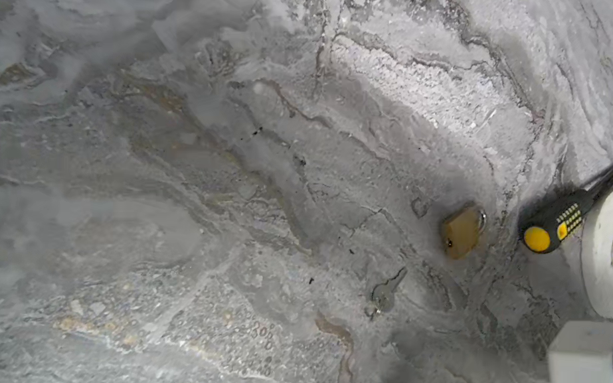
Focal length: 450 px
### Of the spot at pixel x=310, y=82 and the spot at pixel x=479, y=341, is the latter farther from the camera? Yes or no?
yes

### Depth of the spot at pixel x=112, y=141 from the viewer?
roughly 184 millimetres

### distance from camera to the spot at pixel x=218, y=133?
roughly 208 millimetres

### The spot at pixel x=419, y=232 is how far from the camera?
roughly 277 millimetres

